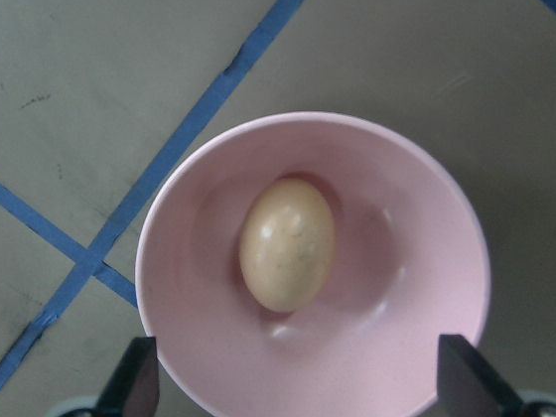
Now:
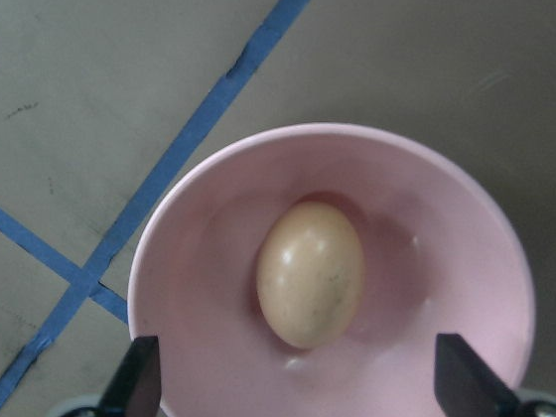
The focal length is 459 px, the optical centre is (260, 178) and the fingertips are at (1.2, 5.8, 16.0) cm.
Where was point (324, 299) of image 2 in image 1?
[298, 267]
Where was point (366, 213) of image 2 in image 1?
[341, 192]
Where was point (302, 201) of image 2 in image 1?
[282, 178]
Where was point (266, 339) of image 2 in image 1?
[248, 307]
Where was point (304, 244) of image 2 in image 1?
[282, 218]
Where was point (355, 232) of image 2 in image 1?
[329, 207]
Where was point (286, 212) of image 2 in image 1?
[268, 188]
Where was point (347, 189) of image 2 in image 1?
[324, 170]
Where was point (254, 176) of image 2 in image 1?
[244, 158]
